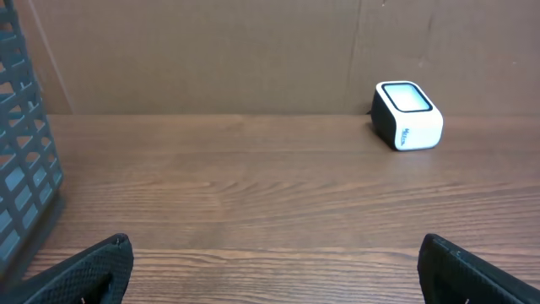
How far left or right of the fingertips is the grey basket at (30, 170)?
left by 25.0 centimetres
What's the remaining forward stroke to the grey basket?
approx. 17.4 centimetres
